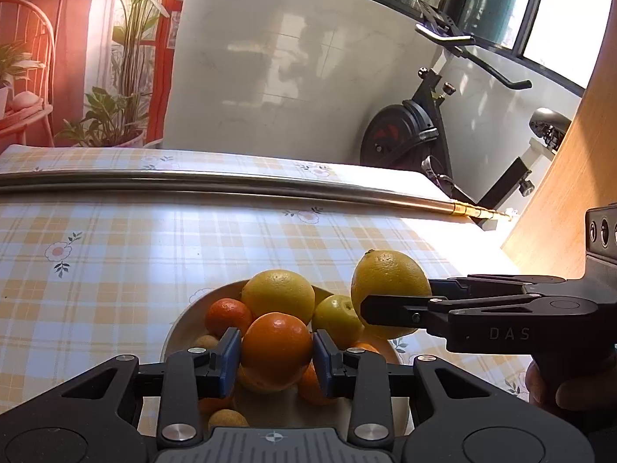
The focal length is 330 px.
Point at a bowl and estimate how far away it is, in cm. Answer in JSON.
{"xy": [282, 409], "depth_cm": 23.0}
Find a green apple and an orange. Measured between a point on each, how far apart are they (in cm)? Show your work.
Green apple: at (335, 315), depth: about 26.4 cm
Orange: at (226, 313), depth: about 24.6 cm
Gap in the image plane: about 8.7 cm
Depth gap = 26.4 - 24.6 = 1.8 cm
Straight-line distance = sqrt(gap in the image plane^2 + depth gap^2) = sqrt(8.7^2 + 1.8^2) = 8.9 cm
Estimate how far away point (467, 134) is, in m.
1.236
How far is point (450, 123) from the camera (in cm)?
130.5
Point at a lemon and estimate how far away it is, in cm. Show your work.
Position in the image: (270, 291)
Edge pixels: (242, 291), (315, 299)
Size in the image = sqrt((315 - 242)^2 + (299 - 291)^2) = 73 px
Physical size: about 6.1 cm
Depth = focal length * physical size / size in the image = 330 * 6.1 / 73 = 27.6 cm
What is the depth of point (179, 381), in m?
0.084
